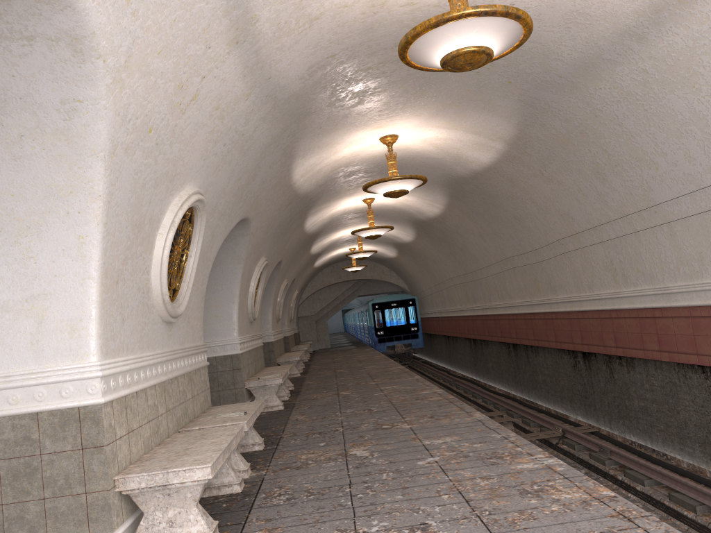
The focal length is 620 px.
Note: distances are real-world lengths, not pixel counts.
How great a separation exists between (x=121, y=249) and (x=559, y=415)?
9.81 m

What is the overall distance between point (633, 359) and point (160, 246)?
270 inches

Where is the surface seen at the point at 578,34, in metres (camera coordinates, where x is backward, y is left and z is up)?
(-5.78, -2.09, 2.18)

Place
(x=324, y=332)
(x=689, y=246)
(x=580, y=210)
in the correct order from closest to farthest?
(x=689, y=246) → (x=580, y=210) → (x=324, y=332)

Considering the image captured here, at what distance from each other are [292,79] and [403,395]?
562 centimetres

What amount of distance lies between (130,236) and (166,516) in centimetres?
189

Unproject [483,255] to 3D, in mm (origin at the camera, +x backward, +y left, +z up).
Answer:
(-14691, -3056, 257)

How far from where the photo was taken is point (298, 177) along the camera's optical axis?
945cm

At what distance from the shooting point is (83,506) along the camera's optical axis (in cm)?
375

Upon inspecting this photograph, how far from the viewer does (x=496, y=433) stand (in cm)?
611

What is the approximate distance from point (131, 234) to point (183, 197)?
0.93m

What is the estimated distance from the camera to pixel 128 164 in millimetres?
3965

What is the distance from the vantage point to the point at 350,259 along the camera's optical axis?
28.3m

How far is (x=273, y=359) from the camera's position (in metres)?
15.7

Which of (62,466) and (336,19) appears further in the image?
(336,19)

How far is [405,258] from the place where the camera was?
2339cm

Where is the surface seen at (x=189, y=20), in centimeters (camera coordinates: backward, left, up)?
(-373, 101, 149)

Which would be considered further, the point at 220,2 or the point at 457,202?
the point at 457,202

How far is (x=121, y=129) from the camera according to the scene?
368cm

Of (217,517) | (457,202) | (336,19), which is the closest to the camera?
(217,517)

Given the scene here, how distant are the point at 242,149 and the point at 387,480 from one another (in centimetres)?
354

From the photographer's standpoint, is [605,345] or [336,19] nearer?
[336,19]

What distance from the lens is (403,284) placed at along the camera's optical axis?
28.7 metres
